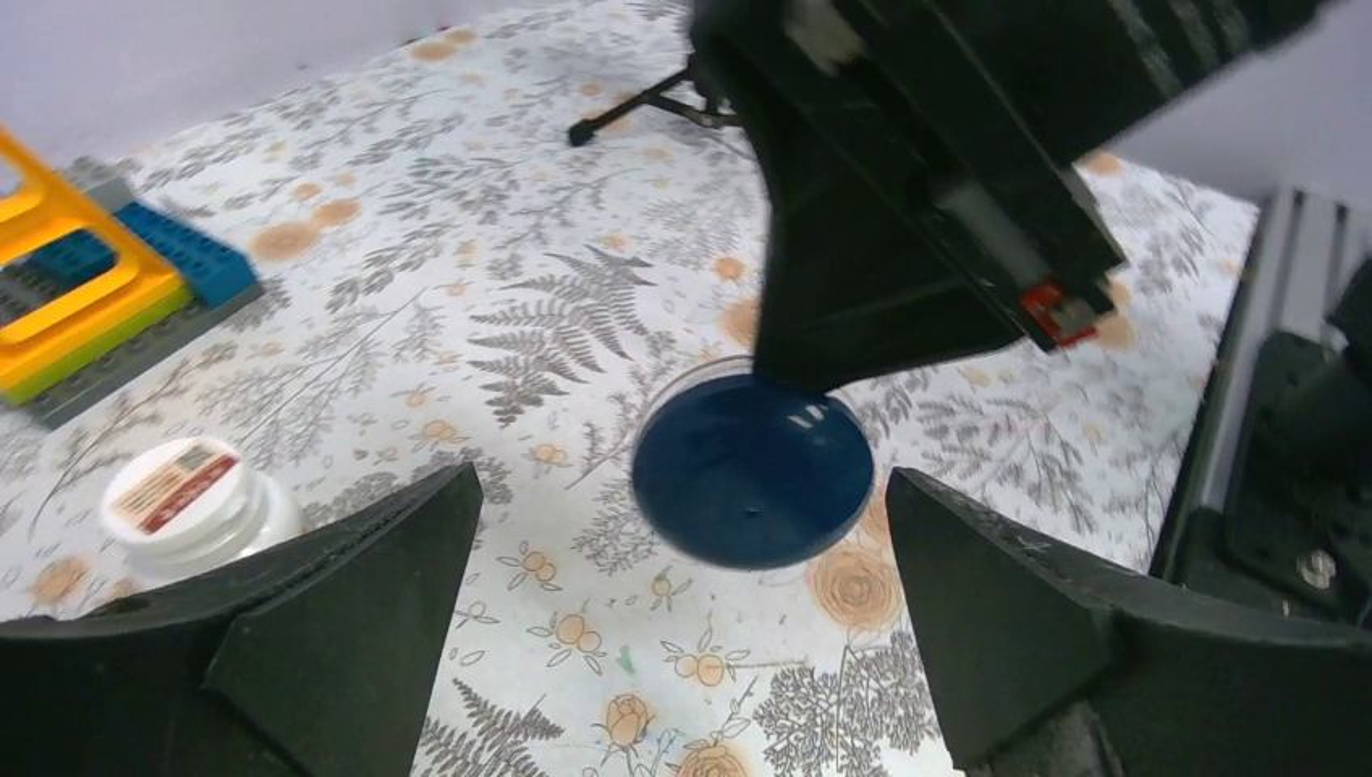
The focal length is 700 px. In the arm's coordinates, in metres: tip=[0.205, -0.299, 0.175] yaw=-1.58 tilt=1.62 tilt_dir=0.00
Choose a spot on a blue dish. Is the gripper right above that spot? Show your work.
Blue dish: at (754, 468)
Going straight down, the gripper lands at: (661, 732)
Gap right in the image ≈ 0.023 m
Gap up in the image ≈ 0.032 m
Image right, in the arm's axes = (cos(yaw), sin(yaw)) = (cos(-1.58), sin(-1.58)) = (-0.009, -1.000)
Image up, in the arm's axes = (-sin(yaw), cos(yaw)) = (1.000, -0.009)
Move = gap right · image right + gap up · image up = 0.023 · (-0.009, -1.000) + 0.032 · (1.000, -0.009) = (0.032, -0.023) m
Target = tip + move = (0.205, -0.299) + (0.032, -0.023) = (0.237, -0.322) m
Distance to move = √(0.032² + (-0.023)²) = 0.039 m
Lined up (within 0.02 m)? 0.039 ≥ 0.02, so no
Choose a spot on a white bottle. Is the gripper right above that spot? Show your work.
White bottle: at (198, 510)
Going straight down, the gripper lands at: (661, 732)
Gap right in the image ≈ -0.140 m
Gap up in the image ≈ 0.026 m
Image right, in the arm's axes = (cos(yaw), sin(yaw)) = (cos(-1.58), sin(-1.58)) = (-0.009, -1.000)
Image up, in the arm's axes = (-sin(yaw), cos(yaw)) = (1.000, -0.009)
Move = gap right · image right + gap up · image up = -0.140 · (-0.009, -1.000) + 0.026 · (1.000, -0.009) = (0.027, 0.140) m
Target = tip + move = (0.205, -0.299) + (0.027, 0.140) = (0.232, -0.159) m
Distance to move = √(0.027² + 0.140²) = 0.143 m
Lined up (within 0.02 m)? 0.143 ≥ 0.02, so no
